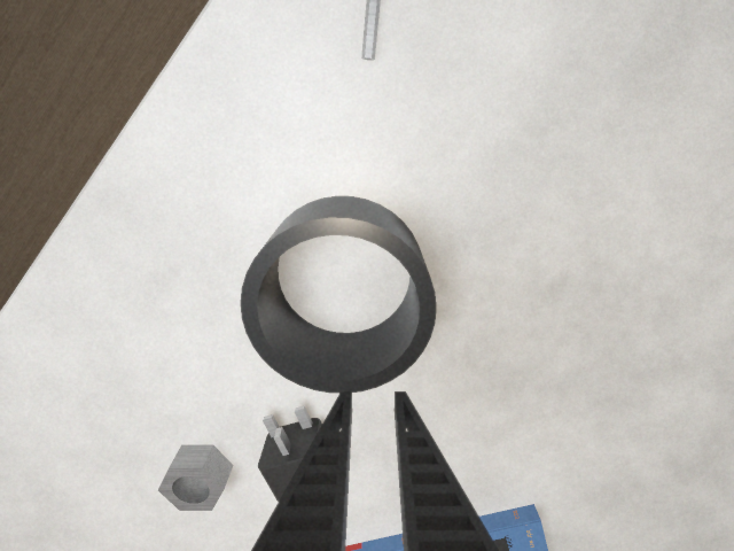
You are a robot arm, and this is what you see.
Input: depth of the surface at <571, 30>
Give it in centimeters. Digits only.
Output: 19.2
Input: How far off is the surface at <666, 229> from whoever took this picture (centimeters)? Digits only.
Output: 22.7
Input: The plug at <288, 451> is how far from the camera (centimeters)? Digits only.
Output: 25.0
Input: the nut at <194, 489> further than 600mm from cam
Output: nope
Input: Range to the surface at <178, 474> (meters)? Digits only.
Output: 0.269
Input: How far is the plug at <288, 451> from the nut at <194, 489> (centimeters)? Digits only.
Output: 9.2
